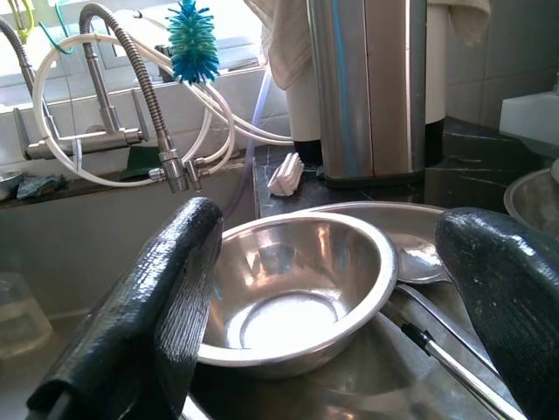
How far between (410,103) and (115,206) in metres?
0.459

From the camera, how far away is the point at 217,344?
0.185 metres

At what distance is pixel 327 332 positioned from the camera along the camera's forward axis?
13.7 centimetres

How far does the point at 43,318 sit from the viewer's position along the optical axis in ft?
1.906

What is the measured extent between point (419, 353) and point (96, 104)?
1.890ft

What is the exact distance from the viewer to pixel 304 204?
1.173 ft

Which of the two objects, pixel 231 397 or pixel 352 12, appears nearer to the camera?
pixel 231 397

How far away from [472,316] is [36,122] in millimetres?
668

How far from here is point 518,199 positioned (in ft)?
0.784

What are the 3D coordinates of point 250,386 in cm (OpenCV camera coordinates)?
(-1.4, 8.7, 16.6)

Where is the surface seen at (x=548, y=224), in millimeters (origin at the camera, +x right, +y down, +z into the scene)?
(171, 14, 220)

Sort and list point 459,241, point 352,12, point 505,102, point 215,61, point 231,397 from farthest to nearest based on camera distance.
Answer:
point 505,102 → point 215,61 → point 352,12 → point 231,397 → point 459,241

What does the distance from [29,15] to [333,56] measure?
45.5 centimetres

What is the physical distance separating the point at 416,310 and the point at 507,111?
0.477 meters

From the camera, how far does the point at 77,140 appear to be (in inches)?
19.76

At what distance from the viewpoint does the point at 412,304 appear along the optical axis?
7.67 inches

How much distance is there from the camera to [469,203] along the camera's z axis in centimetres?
30.7

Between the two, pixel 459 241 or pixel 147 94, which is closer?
pixel 459 241

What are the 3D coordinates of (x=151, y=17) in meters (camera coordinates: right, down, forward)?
(-0.184, -0.268, 0.506)

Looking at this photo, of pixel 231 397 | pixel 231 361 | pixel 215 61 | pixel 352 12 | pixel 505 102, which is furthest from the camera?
pixel 505 102

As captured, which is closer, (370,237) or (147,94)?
(370,237)

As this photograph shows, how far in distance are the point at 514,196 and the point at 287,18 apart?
0.988 feet

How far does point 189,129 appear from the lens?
575 mm
